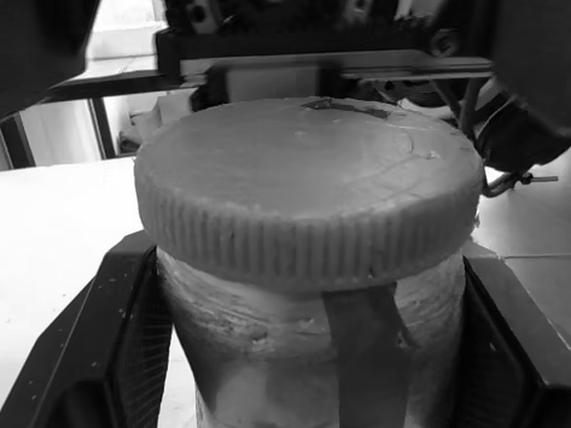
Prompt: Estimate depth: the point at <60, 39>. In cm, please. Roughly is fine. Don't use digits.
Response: nine centimetres

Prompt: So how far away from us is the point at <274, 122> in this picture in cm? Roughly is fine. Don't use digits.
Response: eight centimetres

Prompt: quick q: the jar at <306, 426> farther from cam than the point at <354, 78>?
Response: no

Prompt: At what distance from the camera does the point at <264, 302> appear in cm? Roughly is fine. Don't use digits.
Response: six centimetres

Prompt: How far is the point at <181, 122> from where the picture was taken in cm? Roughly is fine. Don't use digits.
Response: eight centimetres

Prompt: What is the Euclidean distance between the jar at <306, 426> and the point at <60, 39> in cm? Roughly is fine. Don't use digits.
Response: eight centimetres

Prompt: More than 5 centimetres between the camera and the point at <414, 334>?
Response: yes

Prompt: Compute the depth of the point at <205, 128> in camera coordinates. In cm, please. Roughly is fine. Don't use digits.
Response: eight centimetres

